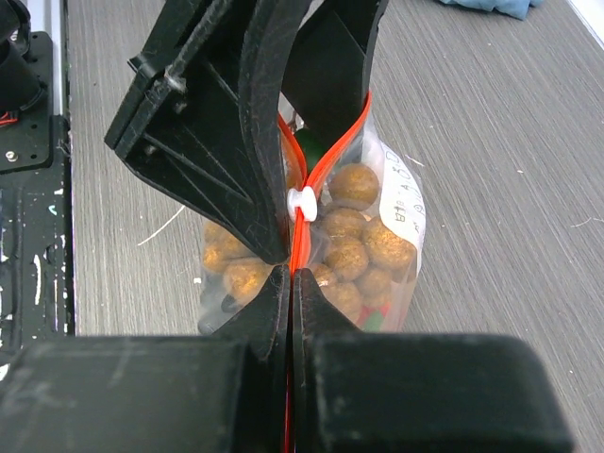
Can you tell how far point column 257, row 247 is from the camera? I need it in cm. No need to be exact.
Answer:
16
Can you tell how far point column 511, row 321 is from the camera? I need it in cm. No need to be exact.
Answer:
36
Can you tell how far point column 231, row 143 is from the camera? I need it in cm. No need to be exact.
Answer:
13
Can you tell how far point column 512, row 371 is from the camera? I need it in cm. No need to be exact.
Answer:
3
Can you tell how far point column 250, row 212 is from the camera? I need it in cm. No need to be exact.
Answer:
15
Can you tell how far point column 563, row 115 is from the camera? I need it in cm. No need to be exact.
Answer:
46
